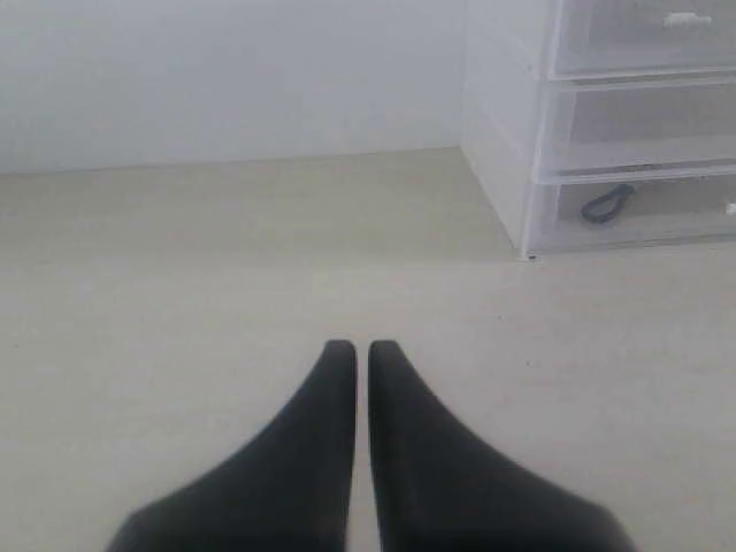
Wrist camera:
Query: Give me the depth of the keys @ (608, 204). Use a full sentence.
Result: The distance between the lens and the keys @ (608, 204) is 480 mm.
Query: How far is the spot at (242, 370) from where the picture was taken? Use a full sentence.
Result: The z-distance from the camera to the spot at (242, 370) is 388 mm.
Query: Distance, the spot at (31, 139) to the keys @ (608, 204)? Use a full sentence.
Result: The straight-line distance between the spot at (31, 139) and the keys @ (608, 204) is 633 mm.
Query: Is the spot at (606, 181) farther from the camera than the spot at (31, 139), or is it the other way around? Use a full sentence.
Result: Out of the spot at (606, 181) and the spot at (31, 139), the one further from the camera is the spot at (31, 139).
